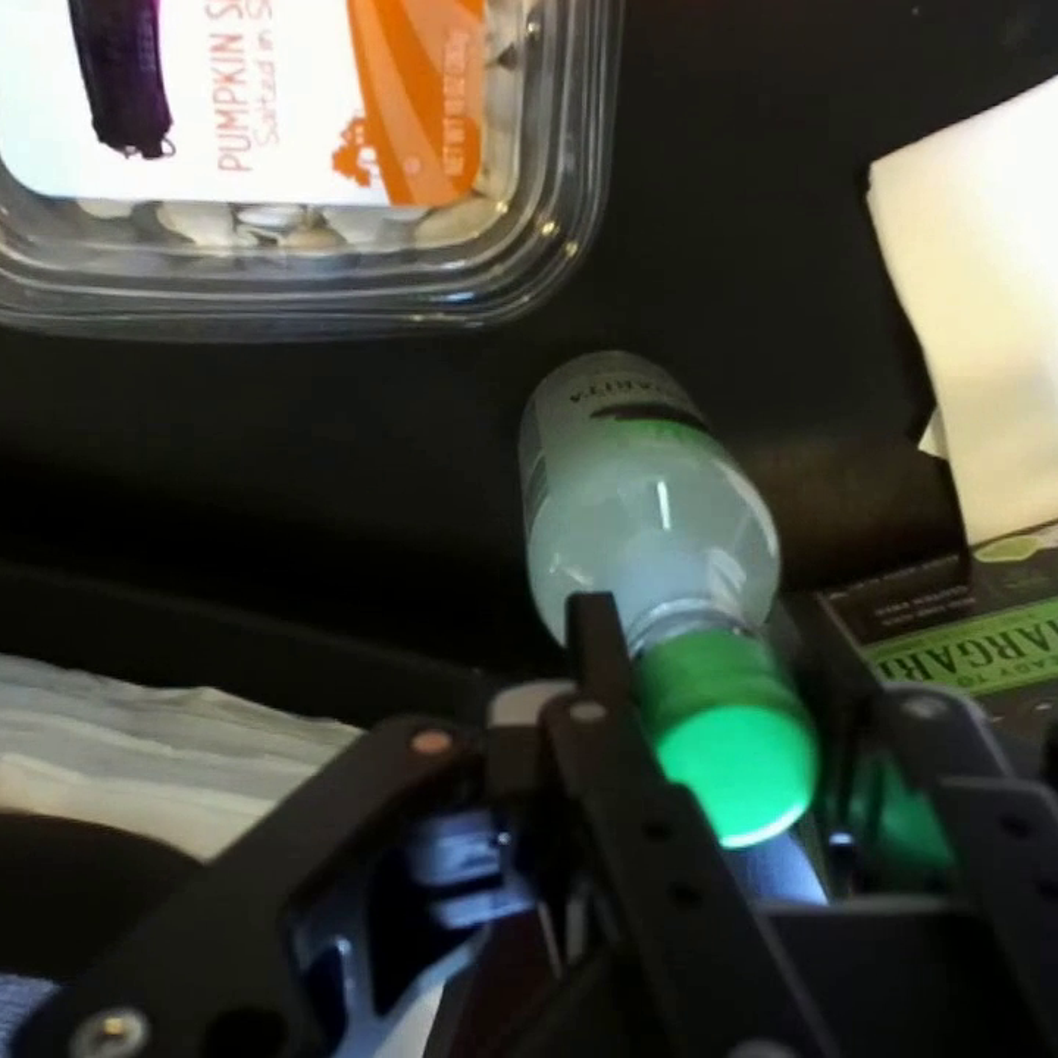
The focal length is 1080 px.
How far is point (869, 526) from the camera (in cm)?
32.3
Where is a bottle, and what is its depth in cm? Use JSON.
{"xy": [647, 512], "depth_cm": 18.9}
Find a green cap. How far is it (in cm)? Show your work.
Pixel: (725, 717)
Endpoints: (682, 636), (780, 832)
Size in pixels = sqrt((780 - 682)^2 + (832 - 636)^2) = 219 px
True size ≈ 3.0 cm
Depth = focal length * true size / size in pixels = 1080 * 3.0 / 219 = 14.8 cm
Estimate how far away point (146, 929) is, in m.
0.090
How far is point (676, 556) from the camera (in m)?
0.182
